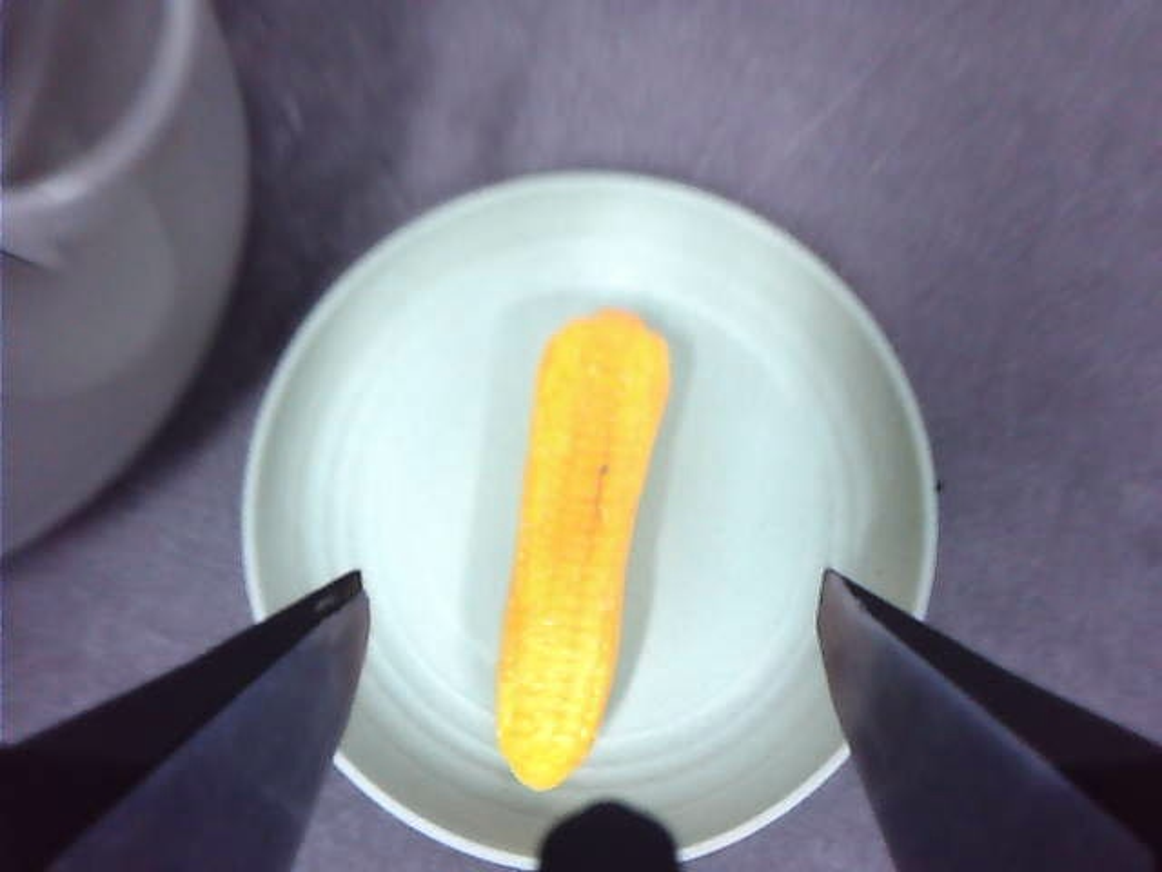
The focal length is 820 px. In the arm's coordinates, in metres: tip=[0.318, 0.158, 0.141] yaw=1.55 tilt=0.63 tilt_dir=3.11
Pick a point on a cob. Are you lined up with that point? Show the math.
Cob: pixel (583, 545)
Going straight down, the gripper lands at: (589, 614)
Error right in the picture ≈ -0.001 m
Error up in the picture ≈ 0.018 m
Picture right, in the arm's axes = (cos(yaw), sin(yaw)) = (cos(1.55), sin(1.55)) = (0.021, 1.000)
Picture up, in the arm's axes = (-sin(yaw), cos(yaw)) = (-1.000, 0.021)
Move = error right × picture right + error up × picture up = -0.001 × (0.021, 1.000) + 0.018 × (-1.000, 0.021) = (-0.018, -0.001) m
Target = tip + move = (0.318, 0.158) + (-0.018, -0.001) = (0.300, 0.157) m
Distance to move = √((-0.018)² + (-0.001)²) = 0.018 m
Lined up (within 0.02 m)? 0.018 < 0.02, so yes
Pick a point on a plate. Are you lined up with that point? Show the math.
Plate: pixel (799, 382)
Going straight down, the gripper lands at: (589, 614)
Error right in the picture ≈ 0.066 m
Error up in the picture ≈ 0.074 m
Picture right, in the arm's axes = (cos(yaw), sin(yaw)) = (cos(1.55), sin(1.55)) = (0.021, 1.000)
Picture up, in the arm's axes = (-sin(yaw), cos(yaw)) = (-1.000, 0.021)
Move = error right × picture right + error up × picture up = 0.066 × (0.021, 1.000) + 0.074 × (-1.000, 0.021) = (-0.073, 0.068) m
Target = tip + move = (0.318, 0.158) + (-0.073, 0.068) = (0.245, 0.226) m
Distance to move = √((-0.073)² + 0.068²) = 0.100 m
Lined up (within 0.02 m)? 0.100 ≥ 0.02, so no
